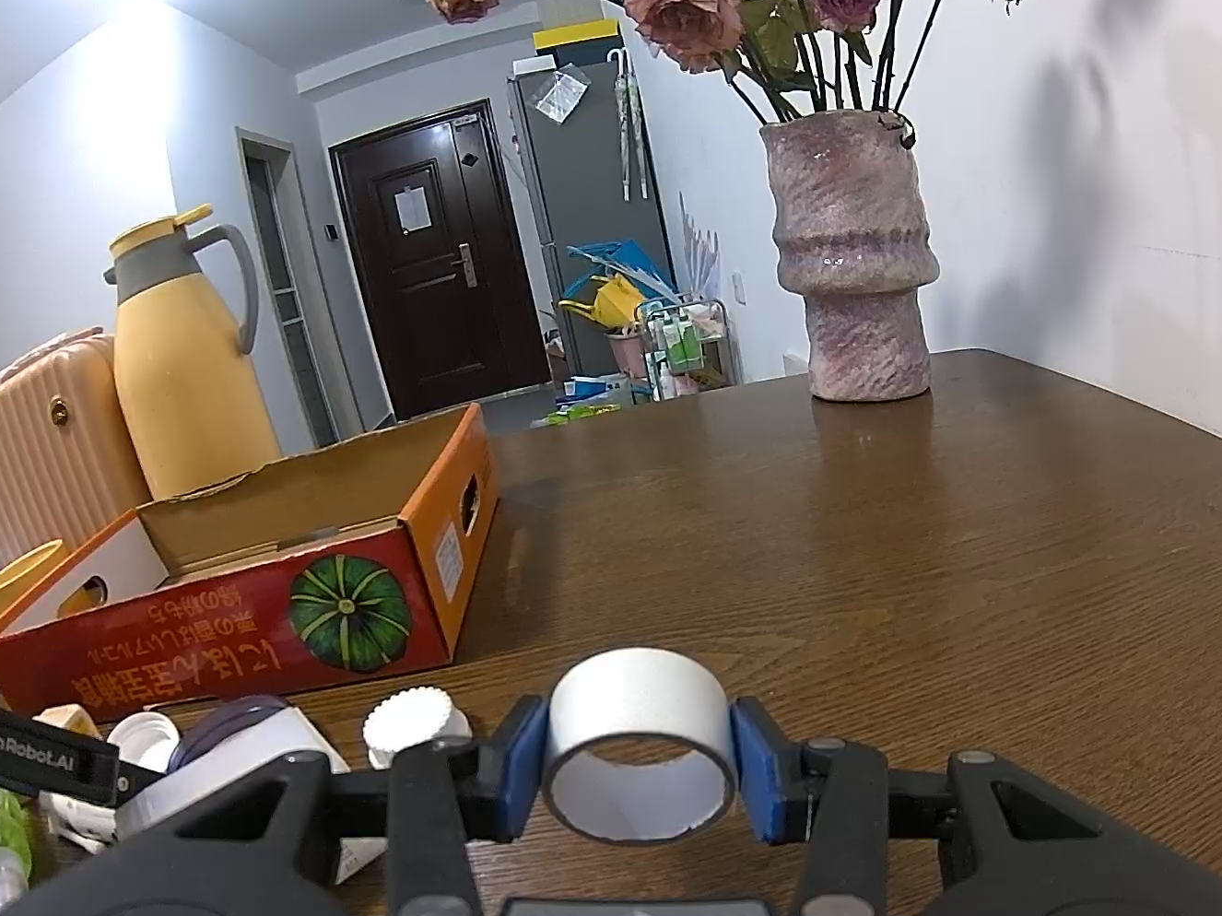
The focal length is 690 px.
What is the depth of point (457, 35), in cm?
345.2
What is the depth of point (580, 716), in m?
0.126
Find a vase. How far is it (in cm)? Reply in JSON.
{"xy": [845, 179], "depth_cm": 44.8}
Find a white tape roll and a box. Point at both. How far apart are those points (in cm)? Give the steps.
White tape roll: pixel (635, 690), depth ~ 13.0 cm
Box: pixel (317, 569), depth ~ 27.0 cm
Difference across the image ~ 13.8 cm
Depth difference = 27.0 - 13.0 = 14.0 cm
Total distance = sqrt(difference across the image**2 + depth difference**2) = sqrt(13.8**2 + 14.0**2) = 19.7 cm
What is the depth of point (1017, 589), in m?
0.264
